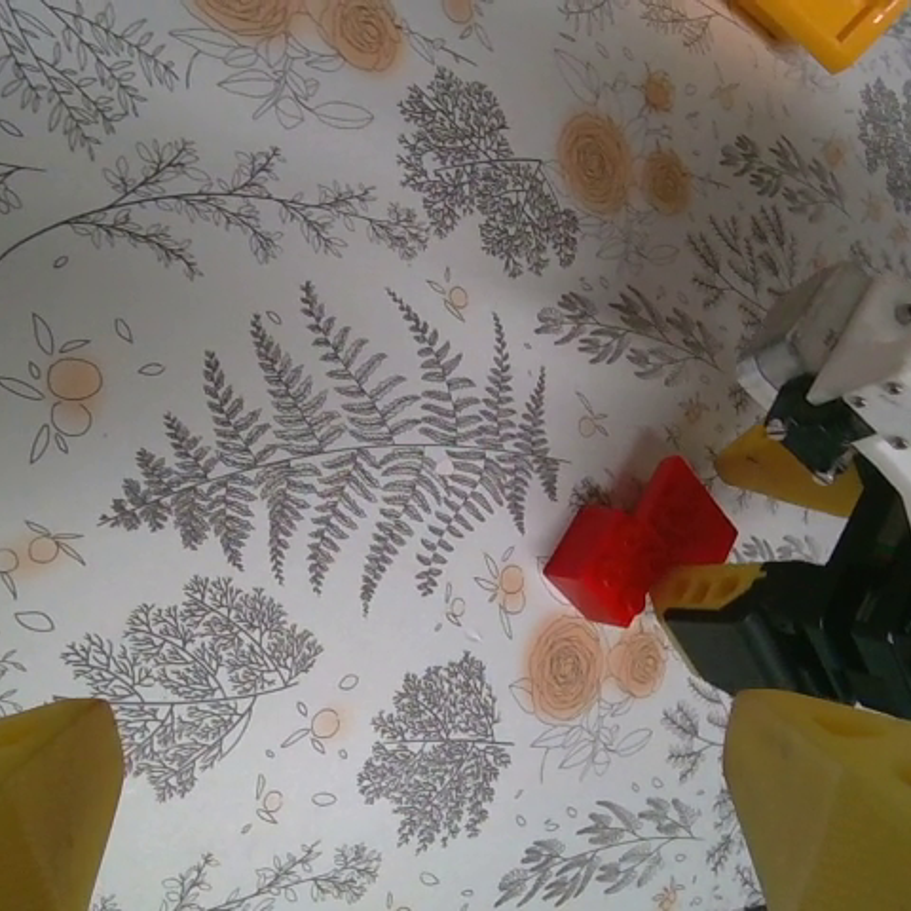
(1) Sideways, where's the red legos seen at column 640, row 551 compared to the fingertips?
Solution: About 8.1 cm to the right, I think.
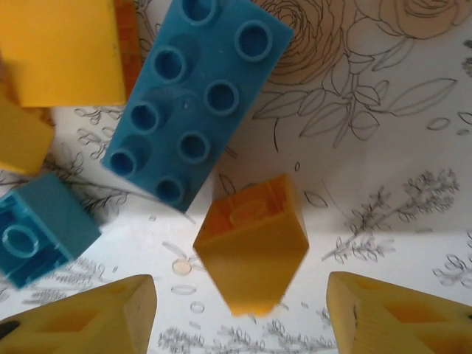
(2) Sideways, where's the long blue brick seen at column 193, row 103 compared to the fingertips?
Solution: About 1.4 cm to the left, I think.
